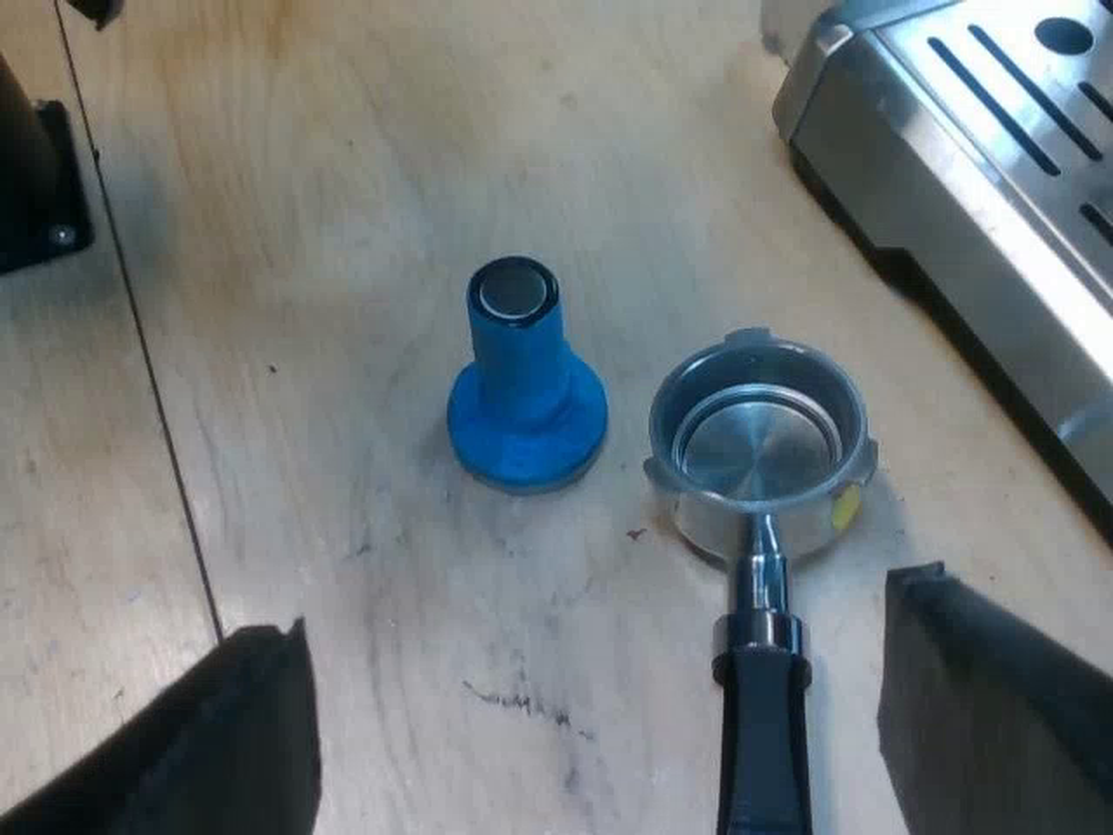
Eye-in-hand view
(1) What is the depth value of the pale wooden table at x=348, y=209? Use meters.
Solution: ~0.393 meters
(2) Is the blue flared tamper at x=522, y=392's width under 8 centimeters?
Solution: yes
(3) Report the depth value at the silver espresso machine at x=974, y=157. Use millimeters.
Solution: ~321 millimeters
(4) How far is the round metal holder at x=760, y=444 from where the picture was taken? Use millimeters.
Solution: ~312 millimeters
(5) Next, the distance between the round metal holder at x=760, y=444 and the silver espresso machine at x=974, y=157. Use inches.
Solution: ~4.3 inches
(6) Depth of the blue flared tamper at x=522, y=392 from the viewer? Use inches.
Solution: ~11.8 inches
